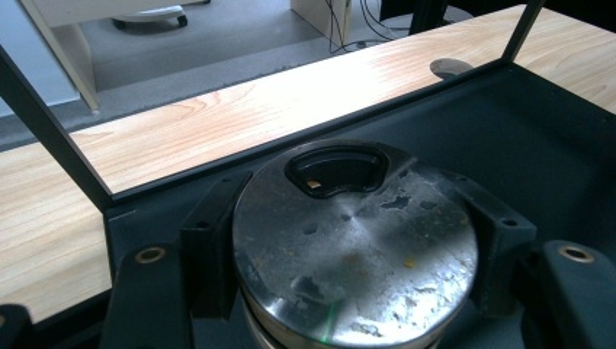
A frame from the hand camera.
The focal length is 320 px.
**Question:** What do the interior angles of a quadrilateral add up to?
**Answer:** The interior angles of a quadrilateral add up to 360 degrees.

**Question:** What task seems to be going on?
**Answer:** A gripper seems to be grasping or holding a metal-topped container.

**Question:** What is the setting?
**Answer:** It looks like an office or lab, with a black tray-like surface on a light wood-grain desk.

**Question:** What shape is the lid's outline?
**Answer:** Round

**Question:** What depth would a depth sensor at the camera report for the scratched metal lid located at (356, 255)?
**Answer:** 2.8 inches

